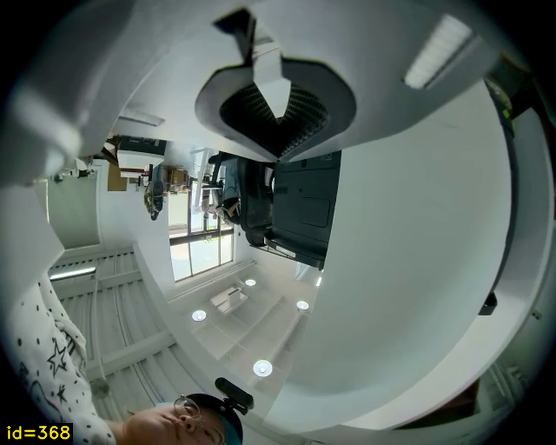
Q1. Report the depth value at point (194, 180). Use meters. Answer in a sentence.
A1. I'd estimate 4.03 m.

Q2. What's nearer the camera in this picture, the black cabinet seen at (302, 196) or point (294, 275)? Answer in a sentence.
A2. The black cabinet seen at (302, 196) is closest.

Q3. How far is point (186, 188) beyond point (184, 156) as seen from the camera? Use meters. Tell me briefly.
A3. Around 1.34 m, I think.

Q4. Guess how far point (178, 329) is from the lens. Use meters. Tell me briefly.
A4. Around 2.68 m.

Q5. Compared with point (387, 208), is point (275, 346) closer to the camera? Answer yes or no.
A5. no

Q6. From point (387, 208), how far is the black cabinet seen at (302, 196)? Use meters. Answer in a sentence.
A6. I'd say 0.53 m.

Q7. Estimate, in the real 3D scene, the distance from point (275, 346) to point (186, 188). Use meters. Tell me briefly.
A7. Somewhere around 6.04 m.

